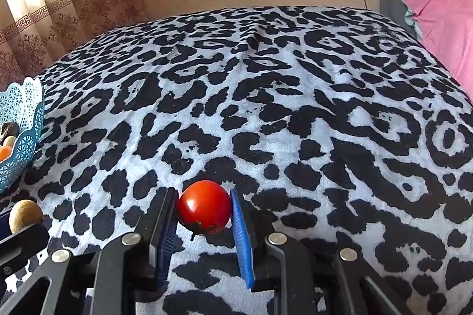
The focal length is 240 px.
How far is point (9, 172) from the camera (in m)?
0.184
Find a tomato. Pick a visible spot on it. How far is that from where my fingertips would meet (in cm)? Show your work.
Where the fingertips would meet: at (206, 199), depth ≈ 12.9 cm
Tomato: at (205, 205), depth ≈ 10.9 cm
Forward = object depth − fingertip depth = 10.9 − 12.9 = -2.0 cm
Right of the fingertips ≈ -0.1 cm
Down from the fingertips ≈ -0.3 cm
Total distance = √(forward² + right² + down²) = √((-2.0)² + (-0.1)² + (-0.3)²) = 2.0 cm
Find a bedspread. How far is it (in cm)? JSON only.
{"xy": [331, 118], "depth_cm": 18.7}
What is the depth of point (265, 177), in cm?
16.2
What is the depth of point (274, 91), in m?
0.225
